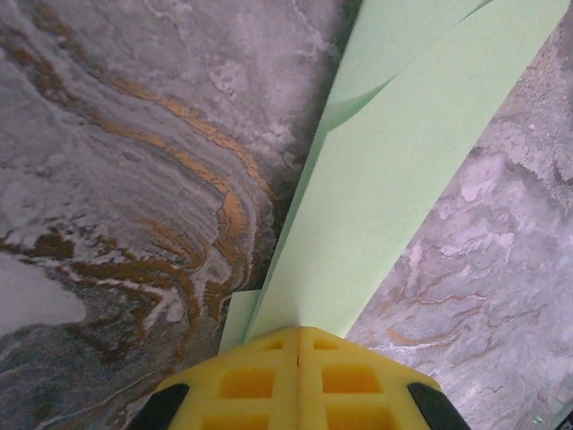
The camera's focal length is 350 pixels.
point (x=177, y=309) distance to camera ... 7.3 cm
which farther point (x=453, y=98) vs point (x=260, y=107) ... point (x=453, y=98)
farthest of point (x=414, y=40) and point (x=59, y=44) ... point (x=414, y=40)
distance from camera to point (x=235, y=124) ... 6.7 cm
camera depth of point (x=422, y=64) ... 8.1 cm
